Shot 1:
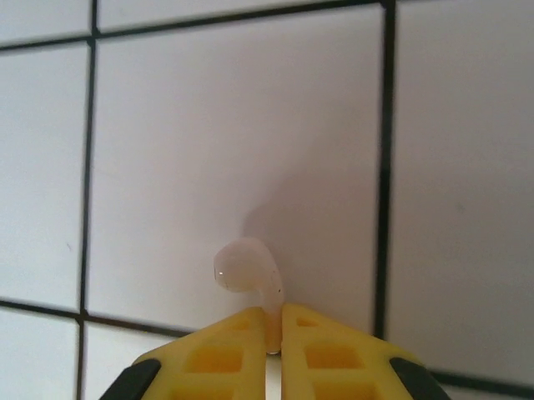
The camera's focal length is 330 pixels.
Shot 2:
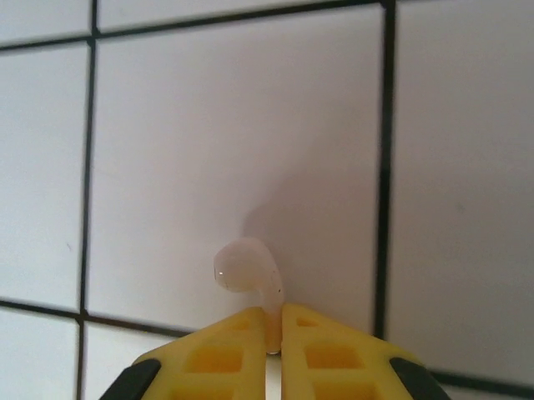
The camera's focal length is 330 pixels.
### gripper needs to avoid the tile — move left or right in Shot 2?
right

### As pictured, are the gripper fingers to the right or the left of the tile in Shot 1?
right

